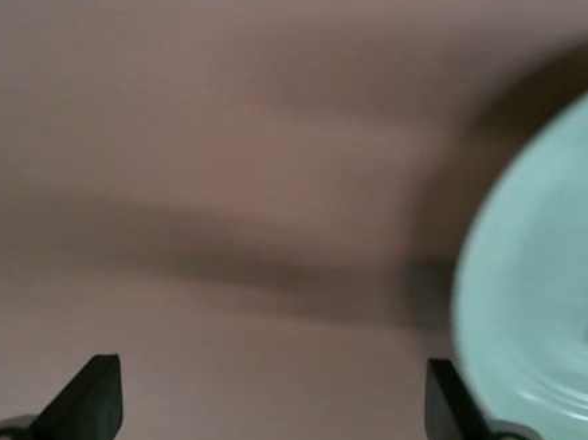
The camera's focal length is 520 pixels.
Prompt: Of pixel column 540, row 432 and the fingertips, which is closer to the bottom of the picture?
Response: Pixel column 540, row 432

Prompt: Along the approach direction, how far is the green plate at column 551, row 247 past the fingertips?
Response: Around 46 mm

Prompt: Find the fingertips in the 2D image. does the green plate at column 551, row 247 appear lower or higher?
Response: Higher

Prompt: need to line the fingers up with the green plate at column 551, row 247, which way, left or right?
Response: Right

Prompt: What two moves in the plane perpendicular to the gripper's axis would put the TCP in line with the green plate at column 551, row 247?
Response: 107 mm to the right, then 28 mm up

